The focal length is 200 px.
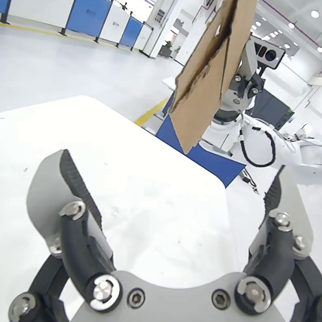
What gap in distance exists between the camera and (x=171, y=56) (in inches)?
273.64

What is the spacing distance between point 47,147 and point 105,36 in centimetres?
536.3

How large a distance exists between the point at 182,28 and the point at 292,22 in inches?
138.67

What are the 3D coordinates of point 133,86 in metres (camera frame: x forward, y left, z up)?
(3.627, 0.499, 1.333)

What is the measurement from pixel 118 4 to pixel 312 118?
6477mm

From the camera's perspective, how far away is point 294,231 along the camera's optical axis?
0.08 metres

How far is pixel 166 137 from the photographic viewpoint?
1.24 metres

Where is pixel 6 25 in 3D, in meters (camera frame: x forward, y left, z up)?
(2.780, 2.172, 1.898)

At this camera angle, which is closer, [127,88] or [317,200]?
[127,88]

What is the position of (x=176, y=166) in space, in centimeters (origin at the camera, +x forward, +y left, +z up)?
(63.6, -5.0, -1.8)

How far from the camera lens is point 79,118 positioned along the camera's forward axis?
1.856 feet

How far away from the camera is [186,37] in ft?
21.66

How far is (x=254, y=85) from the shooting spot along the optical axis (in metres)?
0.27

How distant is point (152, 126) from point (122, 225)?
2.40 m

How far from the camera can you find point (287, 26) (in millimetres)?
5900

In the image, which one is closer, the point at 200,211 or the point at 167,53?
the point at 200,211

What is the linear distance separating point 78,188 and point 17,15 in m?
4.05

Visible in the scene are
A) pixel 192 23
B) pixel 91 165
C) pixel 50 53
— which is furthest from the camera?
pixel 192 23

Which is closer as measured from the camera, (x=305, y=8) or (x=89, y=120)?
(x=89, y=120)

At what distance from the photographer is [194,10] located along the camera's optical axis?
6340mm

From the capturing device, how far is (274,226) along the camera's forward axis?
80mm

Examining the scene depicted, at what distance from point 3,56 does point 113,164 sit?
2438mm

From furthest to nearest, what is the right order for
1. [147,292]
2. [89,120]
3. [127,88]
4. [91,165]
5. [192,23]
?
[192,23] > [127,88] > [89,120] > [91,165] > [147,292]
